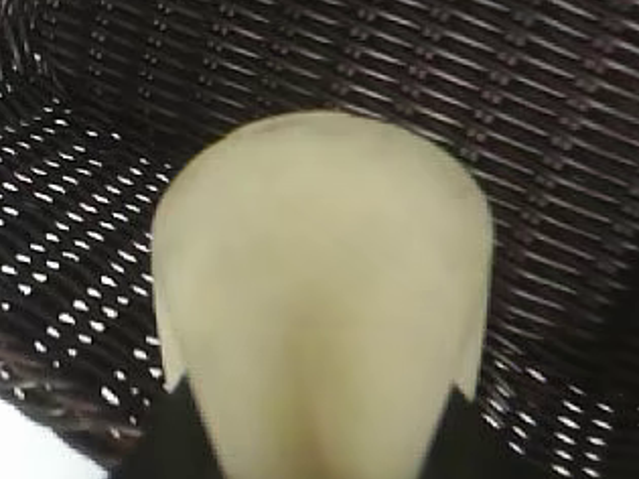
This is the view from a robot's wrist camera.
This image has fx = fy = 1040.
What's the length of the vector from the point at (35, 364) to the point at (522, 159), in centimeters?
13.7 cm

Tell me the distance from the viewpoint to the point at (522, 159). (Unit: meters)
0.284 m

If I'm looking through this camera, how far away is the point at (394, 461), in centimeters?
9.1 cm

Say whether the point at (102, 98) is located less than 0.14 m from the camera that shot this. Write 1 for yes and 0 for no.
0

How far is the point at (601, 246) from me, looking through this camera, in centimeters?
28.3 cm

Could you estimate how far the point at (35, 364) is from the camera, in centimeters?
24.6 cm

